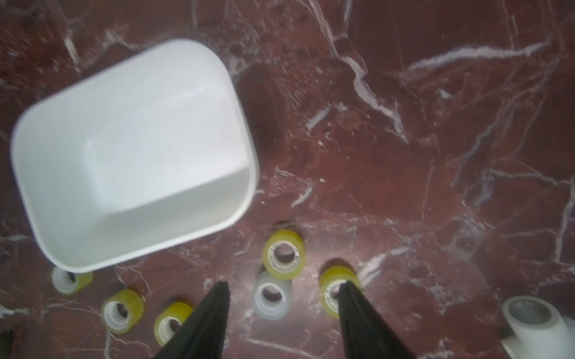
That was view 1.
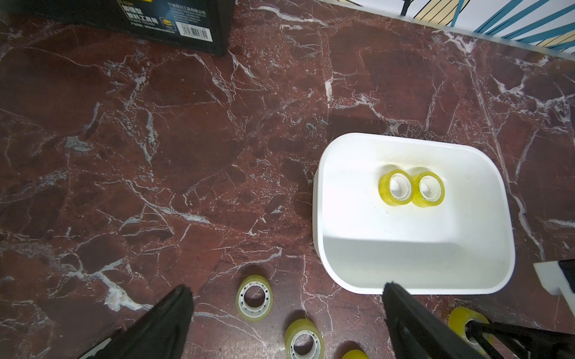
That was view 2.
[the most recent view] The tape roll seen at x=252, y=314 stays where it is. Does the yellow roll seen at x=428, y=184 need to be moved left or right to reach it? left
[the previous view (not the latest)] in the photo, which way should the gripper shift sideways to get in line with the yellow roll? left
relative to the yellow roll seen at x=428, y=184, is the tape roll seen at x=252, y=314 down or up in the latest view down
